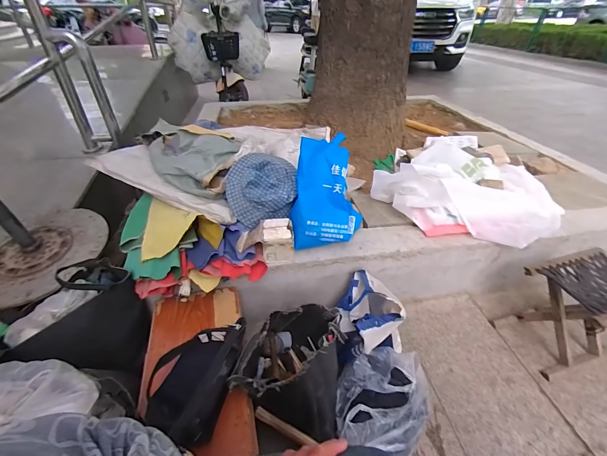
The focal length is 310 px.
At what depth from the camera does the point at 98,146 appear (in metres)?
1.911

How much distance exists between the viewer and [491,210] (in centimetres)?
107.7

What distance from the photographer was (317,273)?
104.1cm

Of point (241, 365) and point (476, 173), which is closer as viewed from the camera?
point (241, 365)

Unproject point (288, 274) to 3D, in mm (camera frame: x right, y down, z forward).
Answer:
(-50, 153, 1013)

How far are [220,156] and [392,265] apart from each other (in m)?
0.739

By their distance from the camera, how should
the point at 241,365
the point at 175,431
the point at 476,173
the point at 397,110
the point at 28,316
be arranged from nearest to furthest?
1. the point at 175,431
2. the point at 241,365
3. the point at 28,316
4. the point at 476,173
5. the point at 397,110

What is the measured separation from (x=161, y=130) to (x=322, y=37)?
89.8 centimetres

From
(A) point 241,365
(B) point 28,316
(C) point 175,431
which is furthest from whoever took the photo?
(B) point 28,316

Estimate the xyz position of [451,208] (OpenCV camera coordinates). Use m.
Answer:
(0.523, -0.068, 1.080)

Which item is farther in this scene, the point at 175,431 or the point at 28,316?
the point at 28,316

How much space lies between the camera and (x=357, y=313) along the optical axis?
1.000 meters

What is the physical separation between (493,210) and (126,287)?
125.6 cm

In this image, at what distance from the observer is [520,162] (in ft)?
5.259

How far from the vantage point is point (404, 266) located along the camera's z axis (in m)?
1.089

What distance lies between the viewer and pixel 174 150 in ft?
3.872

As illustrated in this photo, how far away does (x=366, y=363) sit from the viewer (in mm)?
859

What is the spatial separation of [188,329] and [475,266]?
1.007 metres

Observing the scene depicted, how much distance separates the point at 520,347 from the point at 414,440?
50.7 centimetres

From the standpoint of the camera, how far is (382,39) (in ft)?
4.727

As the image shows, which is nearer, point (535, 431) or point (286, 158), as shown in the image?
point (535, 431)

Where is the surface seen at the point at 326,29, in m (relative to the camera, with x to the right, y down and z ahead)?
(0.109, -0.945, 1.460)

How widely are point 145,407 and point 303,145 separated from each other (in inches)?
31.32
